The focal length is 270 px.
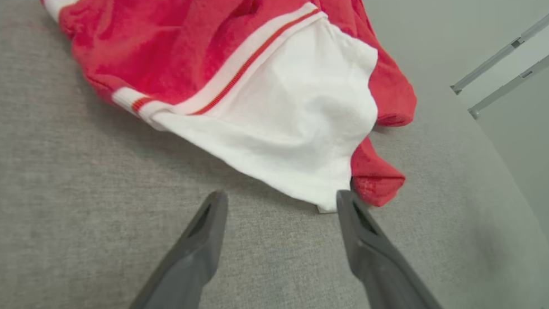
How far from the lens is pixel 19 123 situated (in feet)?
0.365

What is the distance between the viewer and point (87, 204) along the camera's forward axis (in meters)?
0.109

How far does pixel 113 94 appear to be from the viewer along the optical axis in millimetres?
117

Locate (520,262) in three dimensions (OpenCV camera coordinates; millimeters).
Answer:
(311, 136, 311)

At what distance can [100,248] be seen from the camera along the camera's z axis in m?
0.104

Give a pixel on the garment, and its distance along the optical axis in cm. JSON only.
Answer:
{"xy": [294, 115], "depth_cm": 14.6}

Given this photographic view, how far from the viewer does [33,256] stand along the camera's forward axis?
9.3 centimetres

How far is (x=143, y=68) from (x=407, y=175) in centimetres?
22.4

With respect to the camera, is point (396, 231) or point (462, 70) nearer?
point (396, 231)

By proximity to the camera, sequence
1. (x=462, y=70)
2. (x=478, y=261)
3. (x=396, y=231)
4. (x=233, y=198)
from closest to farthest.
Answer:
(x=233, y=198), (x=396, y=231), (x=478, y=261), (x=462, y=70)

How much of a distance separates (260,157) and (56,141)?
0.282 ft

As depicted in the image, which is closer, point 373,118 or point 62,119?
point 62,119

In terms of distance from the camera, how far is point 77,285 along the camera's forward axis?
0.095 metres

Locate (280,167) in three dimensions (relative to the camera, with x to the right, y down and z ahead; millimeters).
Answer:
(3, 7, 146)

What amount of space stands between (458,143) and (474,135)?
0.104m

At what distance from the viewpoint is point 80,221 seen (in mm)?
105

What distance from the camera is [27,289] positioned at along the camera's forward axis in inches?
3.46

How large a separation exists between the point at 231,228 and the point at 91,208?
0.194 ft
